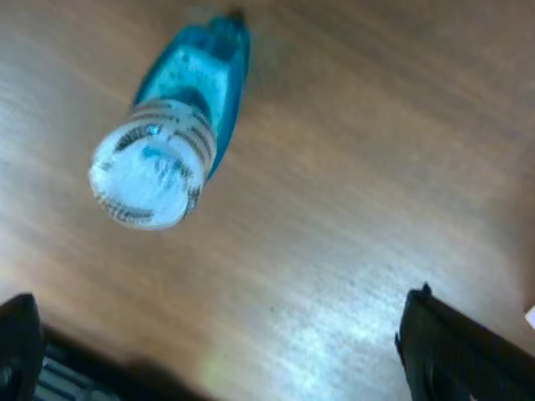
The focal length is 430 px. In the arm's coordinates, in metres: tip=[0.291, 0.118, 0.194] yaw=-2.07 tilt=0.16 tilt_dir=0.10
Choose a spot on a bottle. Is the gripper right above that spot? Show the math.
Bottle: at (157, 156)
Spot straight below the gripper: (251, 115)
Offset right in the picture ≈ -0.020 m
Offset up in the picture ≈ 0.027 m (as if seen from straight overhead; perspective puts the point's pixel below the landing spot)
Picture right, in the arm's axes = (cos(yaw), sin(yaw)) = (cos(-2.07), sin(-2.07)) = (-0.479, -0.878)
Picture up, in the arm's axes = (-sin(yaw), cos(yaw)) = (0.878, -0.479)
Move = offset right × picture right + offset up × picture up = -0.020 × (-0.479, -0.878) + 0.027 × (0.878, -0.479) = (0.033, 0.005) m
Goal = tip + move = (0.291, 0.118) + (0.033, 0.005) = (0.324, 0.123) m
Length of the move = √(0.033² + 0.005²) = 0.033 m
Lined up (within 0.02 m)? 0.033 ≥ 0.02, so no
